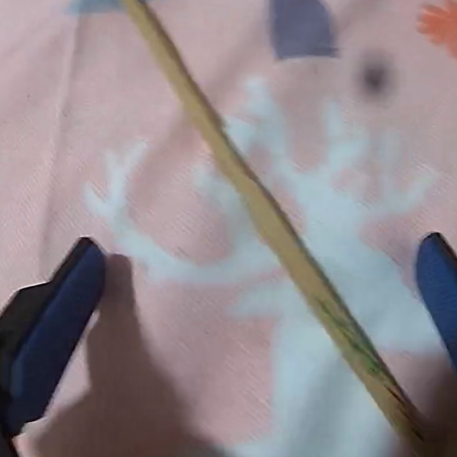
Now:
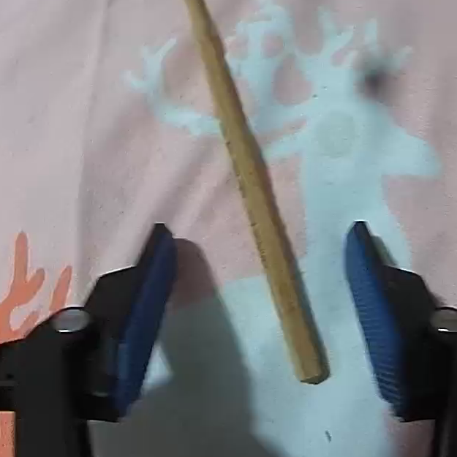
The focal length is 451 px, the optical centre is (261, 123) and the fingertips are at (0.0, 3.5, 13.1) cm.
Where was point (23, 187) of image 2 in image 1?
out of view
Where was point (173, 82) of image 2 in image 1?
[138, 204]
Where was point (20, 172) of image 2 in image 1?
out of view
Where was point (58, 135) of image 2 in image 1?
[10, 254]
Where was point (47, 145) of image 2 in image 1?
out of view
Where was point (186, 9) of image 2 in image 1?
[169, 86]
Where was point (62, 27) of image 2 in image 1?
[22, 104]
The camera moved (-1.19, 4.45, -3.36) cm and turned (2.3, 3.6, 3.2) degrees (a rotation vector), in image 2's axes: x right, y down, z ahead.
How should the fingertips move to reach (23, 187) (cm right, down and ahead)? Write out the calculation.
Same point in image 1: out of view, so can't triangulate
Depth by eye ≈ 13.7 cm
Right of the camera ≈ -8.1 cm
Down from the camera ≈ 2.2 cm
Offset = (right, down, depth) − fingertips = (-8.1, 2.2, 13.7) − (0.0, 3.5, 13.1) = (-8.1, -1.3, 0.6) cm
If I closed now, would that point be between the fingertips? no
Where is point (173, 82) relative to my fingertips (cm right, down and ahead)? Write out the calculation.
Same point in image 1: (138, 204)
Lens distortion: small
Without the rotation = (138, 204) rotated by (-2.3, -3.6, -3.2) degrees = (111, 232)
Parallax in y = 232 − 82 = 150 px
Pixels from centre = 232 − 123 = 109 px
Depth = (focal length × move down − pixels from centre × move ahead) ÷ parallax = (451 × 4.45 − 109 × (-3.36)) ÷ 150 = (2006.95 − (-366.24)) ÷ 150 = 2373.19 ÷ 150 = 15.8 cm
Right of the camera = (x − centre x) × depth ÷ focal length = (173 − 261) × 15.8 ÷ 451 = -3.1 cm
Down from the camera = (y − centre y) × depth ÷ focal length = (82 − 123) × 15.8 ÷ 451 = -1.4 cm
Offset = (right, down, depth) − fingertips = (-3.1, -1.4, 15.8) − (0.0, 3.5, 13.1) = (-3.1, -4.9, 2.7) cm
If I closed now, would that point be between the fingertips? no
